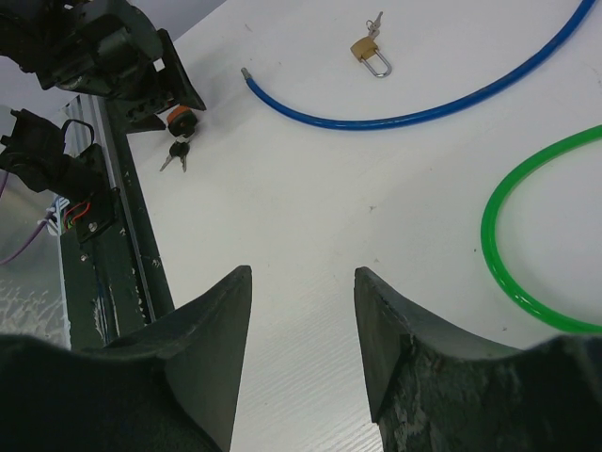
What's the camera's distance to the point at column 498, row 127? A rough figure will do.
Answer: About 39 cm from the camera.
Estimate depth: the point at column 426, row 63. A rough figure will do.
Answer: It's about 45 cm away.
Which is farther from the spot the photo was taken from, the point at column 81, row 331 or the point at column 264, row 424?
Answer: The point at column 81, row 331 is the more distant one.
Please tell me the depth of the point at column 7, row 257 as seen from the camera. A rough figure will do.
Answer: Somewhere near 63 cm.
